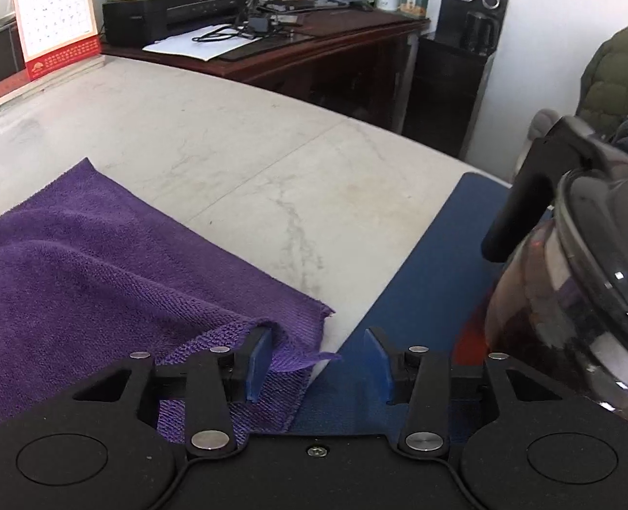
So is the spot at pixel (479, 75) further from the camera than 70 centimeters, would you say? Answer yes or no.
Yes.
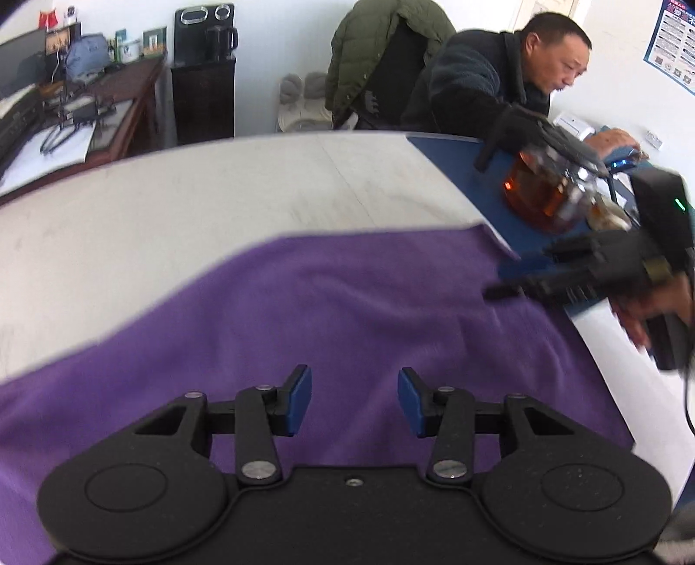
So is the spot at pixel (433, 312) further from the camera than 70 centimeters, would you say? Answer yes or no.
No.
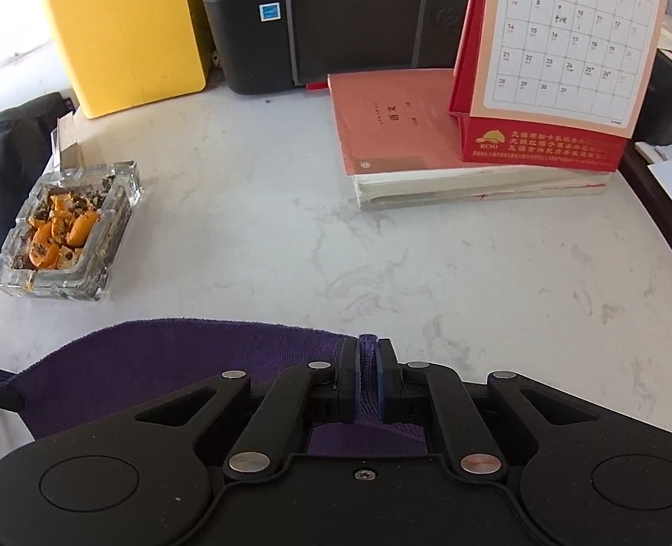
So is the spot at pixel (349, 251) further from the camera than 68 centimeters, would you say? Answer yes or no.
No.
